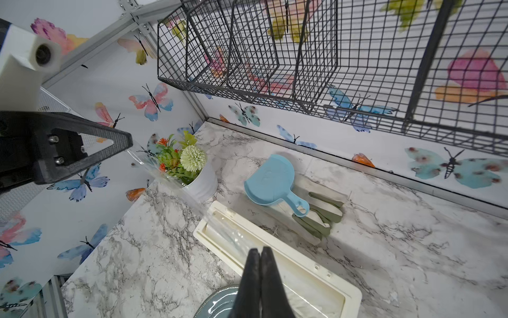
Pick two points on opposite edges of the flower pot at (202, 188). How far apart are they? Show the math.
Actual size ≈ 8.8 cm
Edges: (193, 197), (214, 172)
Apparent size = √((214 − 193)² + (197 − 172)²) = 33 px
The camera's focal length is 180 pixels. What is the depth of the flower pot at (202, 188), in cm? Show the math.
Depth = focal length × actual size / apparent size = 180 × 8.8 / 33 = 48.0 cm
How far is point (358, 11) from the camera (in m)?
0.251
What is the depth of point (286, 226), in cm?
43.6
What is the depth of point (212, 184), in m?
0.529
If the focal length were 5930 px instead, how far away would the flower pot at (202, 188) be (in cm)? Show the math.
Depth = focal length × actual size / apparent size = 5930 × 8.8 / 33 = 1581.3 cm
